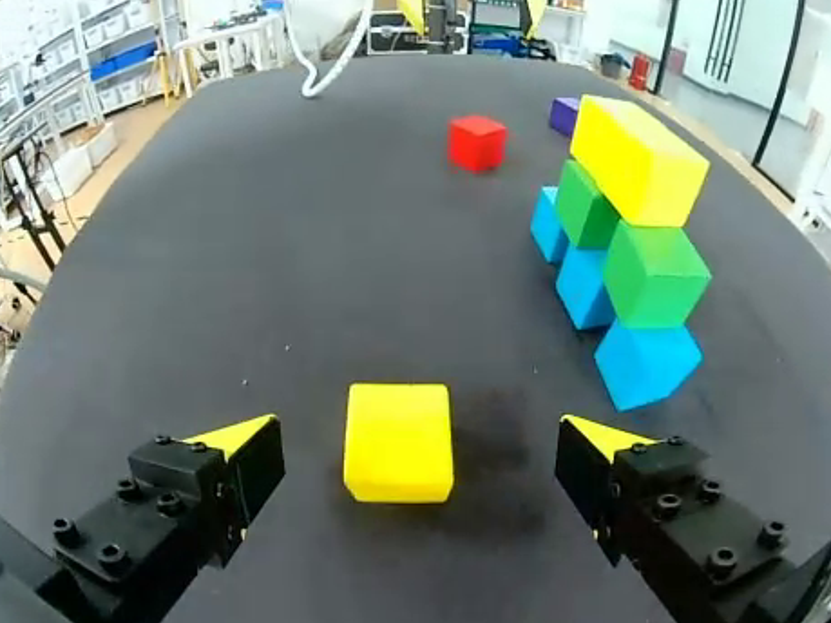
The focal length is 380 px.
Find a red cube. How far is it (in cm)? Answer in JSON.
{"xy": [477, 136], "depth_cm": 24.5}
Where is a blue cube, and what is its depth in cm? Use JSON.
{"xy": [645, 363], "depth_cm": 12.2}
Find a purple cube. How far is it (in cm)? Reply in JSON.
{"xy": [563, 109], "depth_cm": 31.7}
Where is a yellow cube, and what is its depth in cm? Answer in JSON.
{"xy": [399, 462], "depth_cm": 9.4}
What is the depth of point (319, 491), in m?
0.113
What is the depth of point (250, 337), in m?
0.156
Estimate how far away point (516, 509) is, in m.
0.111
